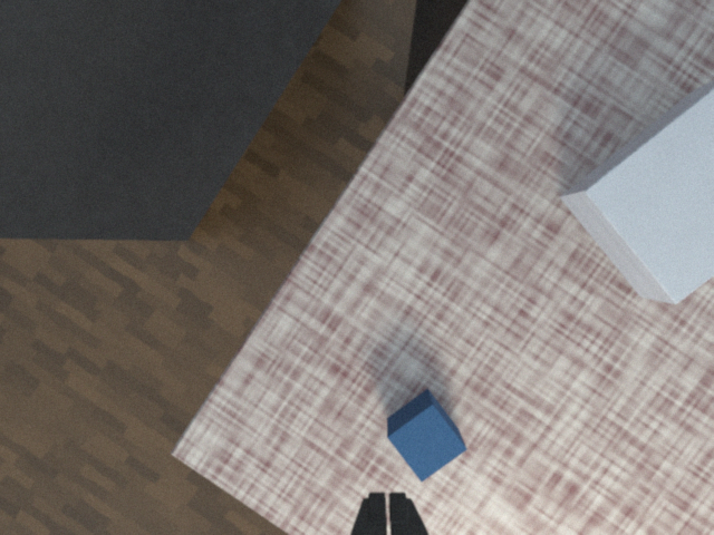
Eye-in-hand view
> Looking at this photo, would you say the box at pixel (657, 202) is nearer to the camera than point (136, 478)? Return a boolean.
True
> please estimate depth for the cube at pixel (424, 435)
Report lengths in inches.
13.4 in.
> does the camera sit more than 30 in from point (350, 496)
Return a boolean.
False
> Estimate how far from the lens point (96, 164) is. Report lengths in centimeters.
65.2 cm.
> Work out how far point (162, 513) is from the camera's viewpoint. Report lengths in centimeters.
115.7 cm.
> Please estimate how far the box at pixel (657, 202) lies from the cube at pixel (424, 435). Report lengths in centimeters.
21.0 cm.
